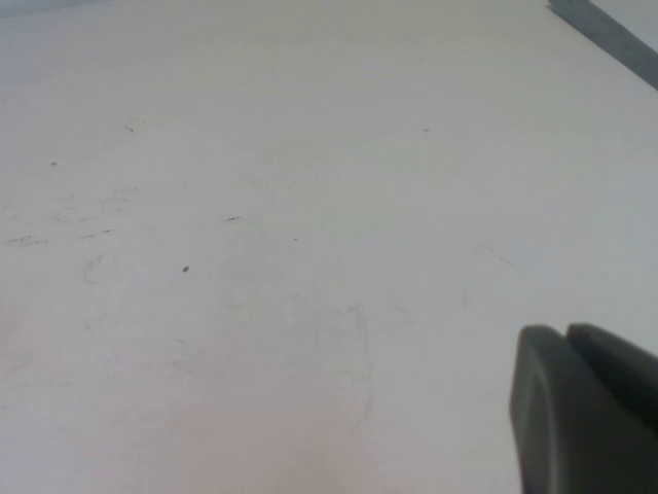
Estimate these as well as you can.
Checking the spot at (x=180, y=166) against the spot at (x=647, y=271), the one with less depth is the spot at (x=647, y=271).
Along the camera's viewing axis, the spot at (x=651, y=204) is 0.34 metres out.
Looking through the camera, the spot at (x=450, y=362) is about 0.29 metres away.
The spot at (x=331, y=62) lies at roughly 0.52 metres from the camera.
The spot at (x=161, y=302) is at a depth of 0.34 metres.
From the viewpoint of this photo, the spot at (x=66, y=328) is 0.34 metres away.
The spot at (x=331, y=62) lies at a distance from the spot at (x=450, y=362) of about 0.32 metres.
